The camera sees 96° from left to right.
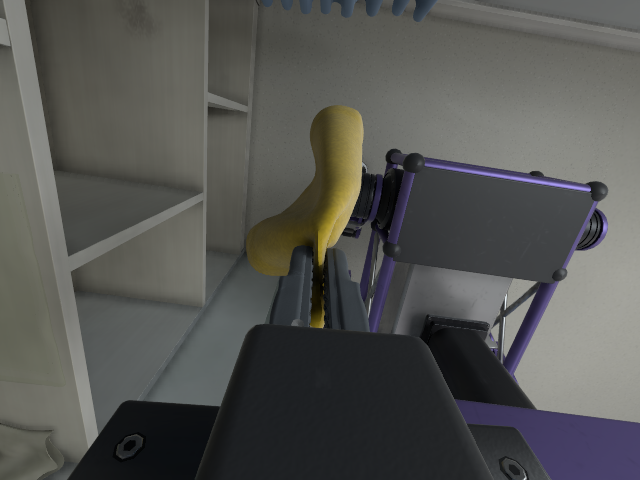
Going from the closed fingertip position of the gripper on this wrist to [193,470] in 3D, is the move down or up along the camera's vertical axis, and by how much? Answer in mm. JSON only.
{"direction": "down", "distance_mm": 26}

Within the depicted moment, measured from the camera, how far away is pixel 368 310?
622 mm

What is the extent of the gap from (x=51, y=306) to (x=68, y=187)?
333 millimetres

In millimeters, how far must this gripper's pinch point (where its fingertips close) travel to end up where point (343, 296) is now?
53

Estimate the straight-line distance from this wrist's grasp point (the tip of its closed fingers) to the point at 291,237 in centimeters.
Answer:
2.2

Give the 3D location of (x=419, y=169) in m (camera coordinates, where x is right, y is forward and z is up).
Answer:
(0.156, 0.451, 0.110)

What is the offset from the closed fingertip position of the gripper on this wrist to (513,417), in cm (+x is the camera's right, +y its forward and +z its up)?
(18.7, 10.9, -15.9)

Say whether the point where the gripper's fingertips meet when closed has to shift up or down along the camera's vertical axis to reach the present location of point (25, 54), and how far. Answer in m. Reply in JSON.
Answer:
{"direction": "up", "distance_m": 0.163}

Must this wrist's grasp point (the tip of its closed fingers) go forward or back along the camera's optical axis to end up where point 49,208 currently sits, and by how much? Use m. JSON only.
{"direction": "forward", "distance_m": 0.107}

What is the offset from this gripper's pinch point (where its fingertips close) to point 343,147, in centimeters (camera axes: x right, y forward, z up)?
(1.9, 4.8, 8.1)

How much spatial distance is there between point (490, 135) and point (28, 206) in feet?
3.816

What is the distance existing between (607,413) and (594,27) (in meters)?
1.702

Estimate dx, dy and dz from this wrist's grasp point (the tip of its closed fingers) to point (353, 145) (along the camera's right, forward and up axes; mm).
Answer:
(28, 62, 87)

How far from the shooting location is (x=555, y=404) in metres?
1.402

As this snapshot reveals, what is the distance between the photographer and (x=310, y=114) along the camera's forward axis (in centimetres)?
97.1

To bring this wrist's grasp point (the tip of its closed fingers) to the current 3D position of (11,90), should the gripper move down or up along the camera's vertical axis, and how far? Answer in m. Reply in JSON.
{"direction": "up", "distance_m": 0.134}

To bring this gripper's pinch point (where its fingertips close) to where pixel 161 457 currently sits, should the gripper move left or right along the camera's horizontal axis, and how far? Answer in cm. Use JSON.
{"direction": "left", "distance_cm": 2.5}

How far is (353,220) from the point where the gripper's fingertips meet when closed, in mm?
482

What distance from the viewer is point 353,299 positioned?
0.116 metres

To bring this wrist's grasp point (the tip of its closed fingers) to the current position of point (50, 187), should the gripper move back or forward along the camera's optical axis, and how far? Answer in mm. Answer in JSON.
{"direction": "forward", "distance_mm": 105}
